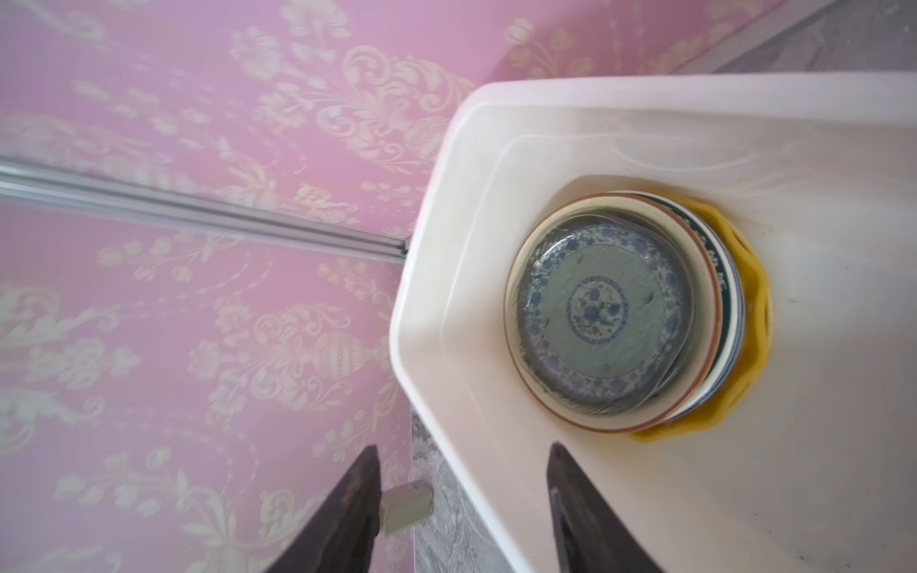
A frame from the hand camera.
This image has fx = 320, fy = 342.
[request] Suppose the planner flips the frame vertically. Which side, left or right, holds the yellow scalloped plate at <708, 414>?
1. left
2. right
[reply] 2. right
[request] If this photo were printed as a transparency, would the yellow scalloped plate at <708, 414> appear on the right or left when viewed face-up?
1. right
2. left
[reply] 1. right
